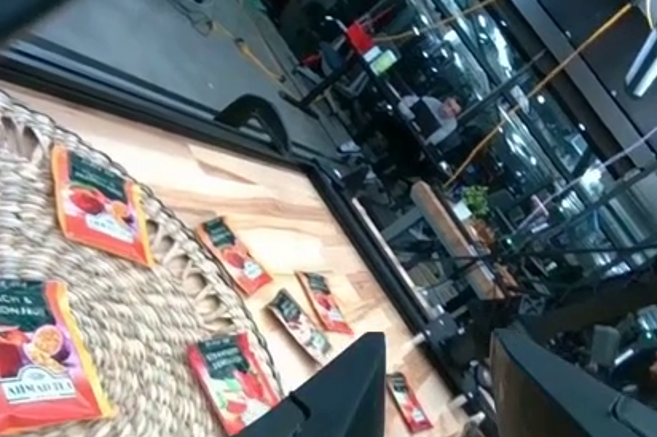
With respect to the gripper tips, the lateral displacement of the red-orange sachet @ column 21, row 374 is 17.0 cm left.
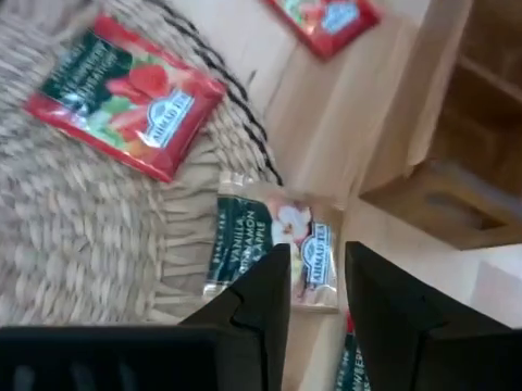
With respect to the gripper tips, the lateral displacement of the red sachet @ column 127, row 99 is 9.2 cm left.
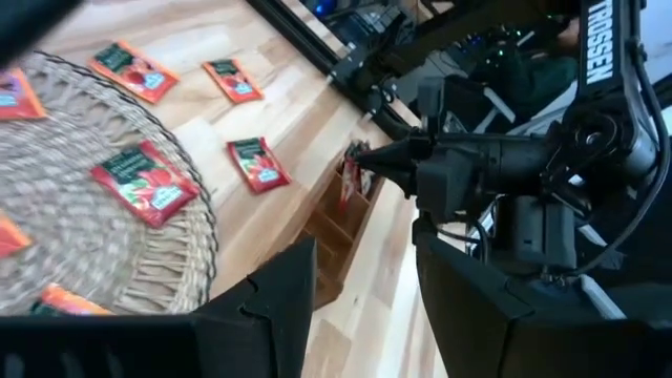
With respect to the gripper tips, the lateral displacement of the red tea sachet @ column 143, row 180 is 19.4 cm left.
